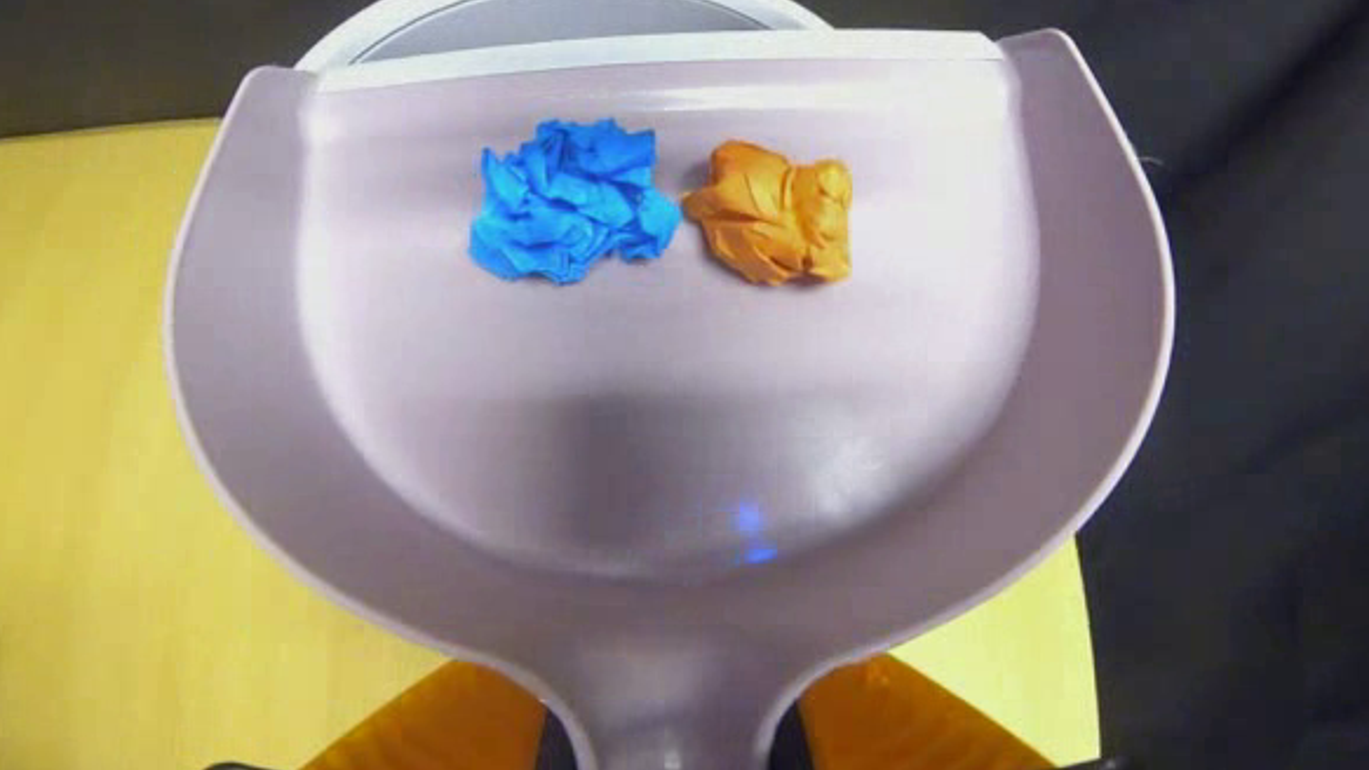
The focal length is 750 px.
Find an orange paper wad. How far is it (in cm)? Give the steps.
Position in the image: (773, 214)
Endpoints: (686, 213), (846, 213)
Apparent size = 846 - 686 = 160 px
True size ≈ 3.5 cm
Depth = focal length · true size / apparent size = 750 · 3.5 / 160 = 16.4 cm
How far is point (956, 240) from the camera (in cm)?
16.5
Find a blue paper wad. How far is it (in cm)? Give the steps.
Position in the image: (571, 203)
Endpoints: (480, 203), (675, 203)
Apparent size = 675 - 480 = 195 px
True size ≈ 4.4 cm
Depth = focal length · true size / apparent size = 750 · 4.4 / 195 = 16.9 cm
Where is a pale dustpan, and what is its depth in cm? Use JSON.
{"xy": [665, 430], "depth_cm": 15.6}
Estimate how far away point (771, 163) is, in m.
0.161
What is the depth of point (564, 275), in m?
0.164
